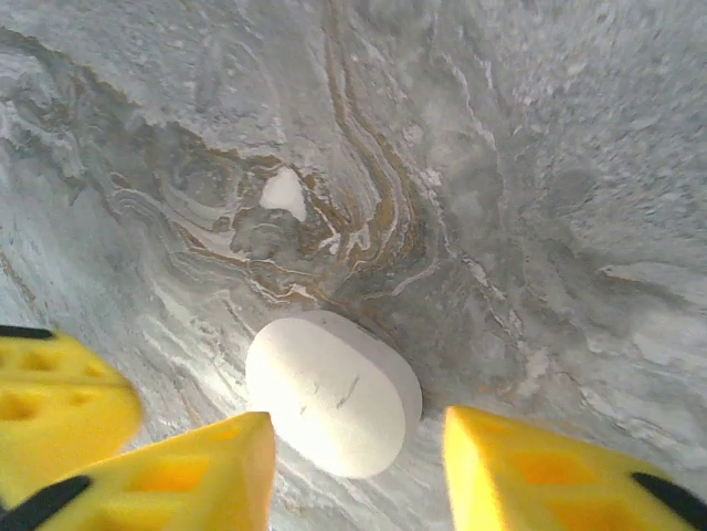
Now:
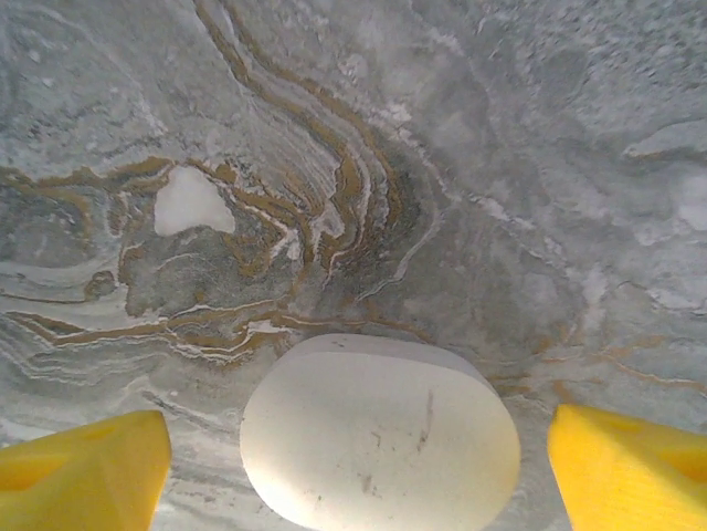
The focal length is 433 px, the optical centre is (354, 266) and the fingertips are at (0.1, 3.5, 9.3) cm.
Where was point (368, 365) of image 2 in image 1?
[328, 342]
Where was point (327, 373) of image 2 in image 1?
[304, 337]
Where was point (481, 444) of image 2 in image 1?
[376, 423]
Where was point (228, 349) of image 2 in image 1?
[276, 294]
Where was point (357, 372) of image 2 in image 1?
[321, 344]
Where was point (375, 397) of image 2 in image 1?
[324, 364]
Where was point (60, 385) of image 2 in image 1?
[185, 275]
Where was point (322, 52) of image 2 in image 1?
[395, 117]
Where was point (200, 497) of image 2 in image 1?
[233, 378]
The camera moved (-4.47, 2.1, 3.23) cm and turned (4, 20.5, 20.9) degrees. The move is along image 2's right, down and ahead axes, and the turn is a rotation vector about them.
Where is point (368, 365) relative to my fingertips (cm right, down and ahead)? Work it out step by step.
Match in image 1: (328, 342)
Lens distortion: small
Corrected for the turn = (328, 342) rotated by (-4, -20.5, -20.9) degrees = (203, 415)
Parallax in x = 203 − 368 = -165 px
Pixels from centre = 203 − 354 = -151 px
Depth = (focal length × move right − pixels from centre × move ahead) ÷ parallax = (433 × (-4.47) − (-151) × 3.23) ÷ (-165) = (-1935.51 − (-487.73)) ÷ (-165) = -1447.78 ÷ (-165) = 8.8 cm
Right of the camera = (x − centre x) × depth ÷ focal length = (368 − 354) × 8.8 ÷ 433 = 0.3 cm
Down from the camera = (y − centre y) × depth ÷ focal length = (365 − 266) × 8.8 ÷ 433 = 2.0 cm
From the fingertips = (right, down, depth) − fingertips = (0.3, 2.0, 8.8) − (0.1, 3.5, 9.3) = (0.2, -1.5, -0.5) cm
Is that point where the fingertips would close? maybe
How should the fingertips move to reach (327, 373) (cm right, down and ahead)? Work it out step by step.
Match in image 1: (304, 337)
Lens distortion: small
Corrected for the turn = (304, 337) rotated by (-4, -20.5, -20.9) degrees = (174, 422)
Parallax in x = 174 − 327 = -153 px
Pixels from centre = 174 − 354 = -180 px
Depth = (focal length × move right − pixels from centre × move ahead) ÷ parallax = (433 × (-4.47) − (-180) × 3.23) ÷ (-153) = (-1935.51 − (-581.4)) ÷ (-153) = -1354.11 ÷ (-153) = 8.9 cm
Right of the camera = (x − centre x) × depth ÷ focal length = (327 − 354) × 8.9 ÷ 433 = -0.6 cm
Down from the camera = (y − centre y) × depth ÷ focal length = (373 − 266) × 8.9 ÷ 433 = 2.2 cm
From the fingertips = (right, down, depth) − fingertips = (-0.6, 2.2, 8.9) − (0.1, 3.5, 9.3) = (-0.7, -1.3, -0.4) cm
Is that point where the fingertips would close? maybe
